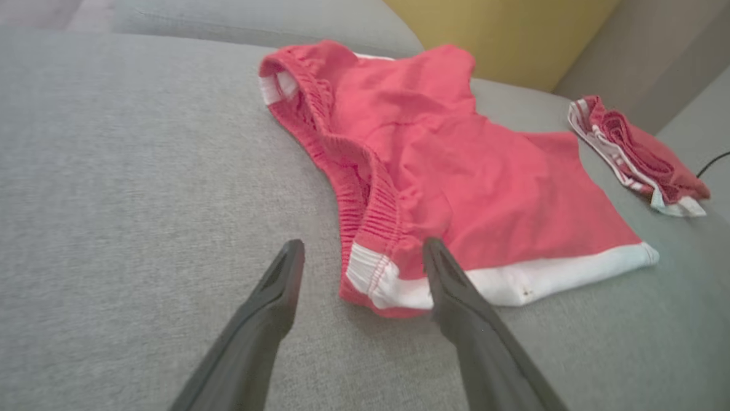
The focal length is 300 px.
Q1. How far away from the viewer does the spot at pixel 374,244 sit? (in centimeters) Use a full sentence.
A1. The estimated depth of the spot at pixel 374,244 from the camera is 12.3 cm.

Q2. Please verify whether the lens is less than 20 cm from the spot at pixel 242,267.
A2. yes

Q3. Give the depth of the spot at pixel 184,178 relative to the camera. (in centimeters) Use a full sentence.
A3. The range from the camera to the spot at pixel 184,178 is 17.1 cm.

Q4. Work out which of the spot at pixel 510,239 and the spot at pixel 380,261 is closer to the camera. Use a full sentence.
A4. Depth-wise, of the spot at pixel 510,239 and the spot at pixel 380,261, the nearer is the spot at pixel 380,261.

